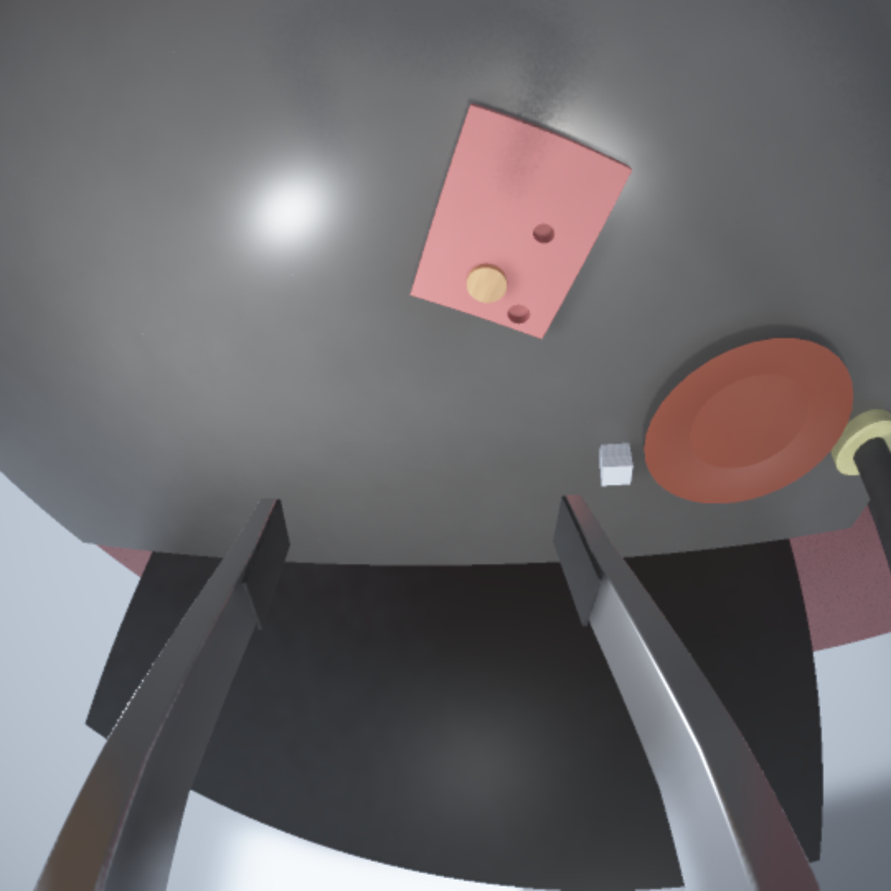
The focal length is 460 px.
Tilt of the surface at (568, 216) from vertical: 90°
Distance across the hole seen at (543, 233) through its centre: 0.015 m
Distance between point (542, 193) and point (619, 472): 0.268 m
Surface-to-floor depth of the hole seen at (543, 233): 0.011 m
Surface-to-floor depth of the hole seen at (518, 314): 0.010 m
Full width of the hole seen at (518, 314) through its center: 0.017 m
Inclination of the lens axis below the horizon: 40°
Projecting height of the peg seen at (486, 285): 0.007 m
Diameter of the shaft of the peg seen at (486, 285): 0.028 m
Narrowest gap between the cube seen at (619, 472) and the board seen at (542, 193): 0.147 m
